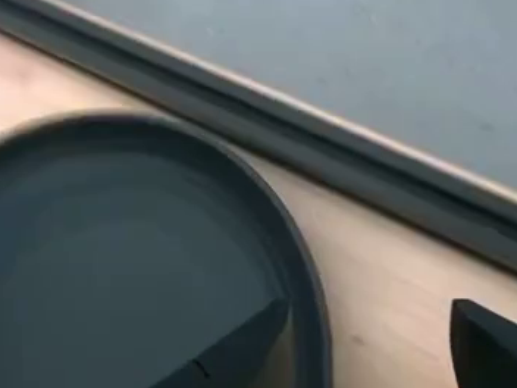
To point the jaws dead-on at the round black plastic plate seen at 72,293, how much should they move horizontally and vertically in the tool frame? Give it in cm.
left 11.3 cm, then down 3.5 cm
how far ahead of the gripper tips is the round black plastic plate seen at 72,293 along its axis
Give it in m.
0.078 m
